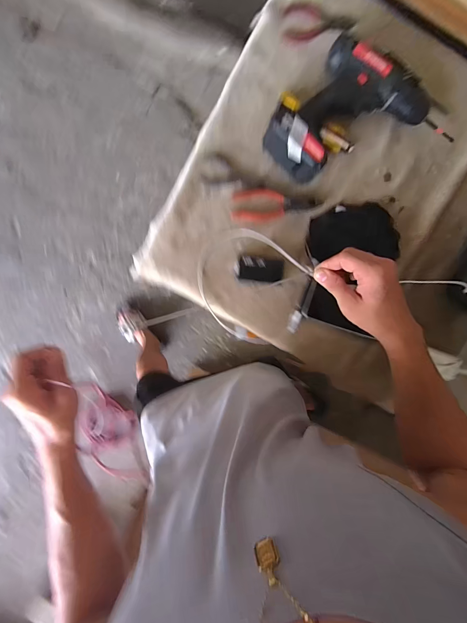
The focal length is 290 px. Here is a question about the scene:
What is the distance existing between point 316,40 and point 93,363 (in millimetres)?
1311

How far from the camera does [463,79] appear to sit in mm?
524

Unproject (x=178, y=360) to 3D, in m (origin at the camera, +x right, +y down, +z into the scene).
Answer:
(-0.261, 0.239, 1.319)

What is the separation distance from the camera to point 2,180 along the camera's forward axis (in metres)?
1.25

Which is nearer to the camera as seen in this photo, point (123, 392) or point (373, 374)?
point (373, 374)

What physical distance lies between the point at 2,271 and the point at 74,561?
1362 millimetres

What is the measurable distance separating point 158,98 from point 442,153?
1177mm

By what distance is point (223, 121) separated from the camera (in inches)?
20.08

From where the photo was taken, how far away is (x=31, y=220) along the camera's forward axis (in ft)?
4.09

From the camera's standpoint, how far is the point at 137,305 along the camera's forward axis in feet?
4.17

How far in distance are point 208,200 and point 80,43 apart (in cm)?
131.3

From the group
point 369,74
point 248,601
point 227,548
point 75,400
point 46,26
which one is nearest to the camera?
point 248,601

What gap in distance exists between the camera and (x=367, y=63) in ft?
1.59

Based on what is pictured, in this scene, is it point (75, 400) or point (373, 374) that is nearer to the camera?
point (75, 400)

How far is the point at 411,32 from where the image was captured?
0.53 meters

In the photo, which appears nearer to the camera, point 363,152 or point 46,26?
point 363,152

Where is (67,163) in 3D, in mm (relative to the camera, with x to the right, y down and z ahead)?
(-724, -630, 1263)

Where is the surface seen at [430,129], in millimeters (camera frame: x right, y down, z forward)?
(328, -299, 523)

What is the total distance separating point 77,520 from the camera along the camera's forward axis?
12.13 inches

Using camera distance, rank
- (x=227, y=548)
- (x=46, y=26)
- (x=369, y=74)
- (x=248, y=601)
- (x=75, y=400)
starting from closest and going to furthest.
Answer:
(x=248, y=601) < (x=227, y=548) < (x=75, y=400) < (x=369, y=74) < (x=46, y=26)

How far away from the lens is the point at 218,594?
166 millimetres

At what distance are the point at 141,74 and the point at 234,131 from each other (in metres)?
1.10

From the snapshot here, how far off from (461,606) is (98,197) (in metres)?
1.48
